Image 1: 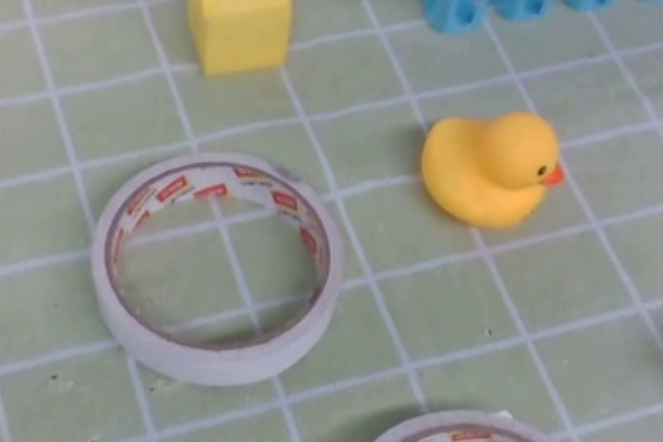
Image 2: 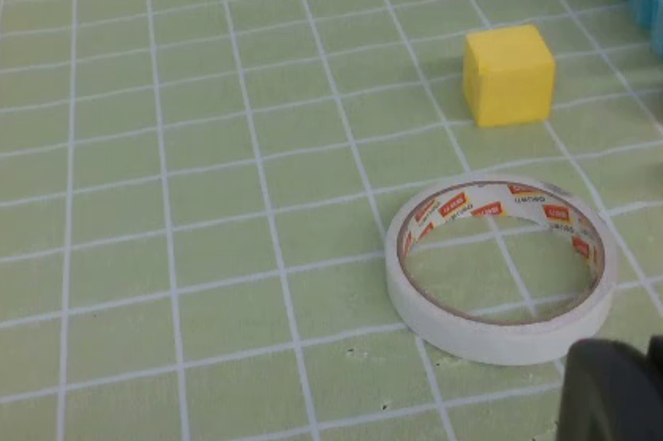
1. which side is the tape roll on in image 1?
left
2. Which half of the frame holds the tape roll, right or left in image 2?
right
